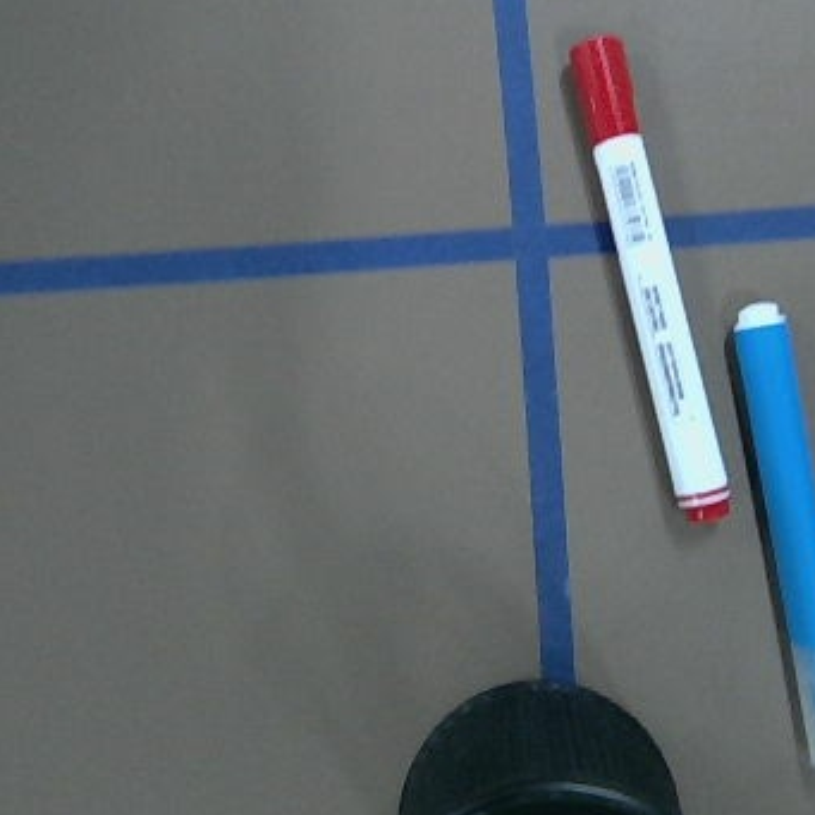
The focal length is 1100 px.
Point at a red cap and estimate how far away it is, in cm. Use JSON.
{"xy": [601, 72], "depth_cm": 32.5}
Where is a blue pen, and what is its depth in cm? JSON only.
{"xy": [766, 354], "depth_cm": 32.0}
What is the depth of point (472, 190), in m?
0.335
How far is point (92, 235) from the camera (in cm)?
33.3
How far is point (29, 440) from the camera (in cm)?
32.8
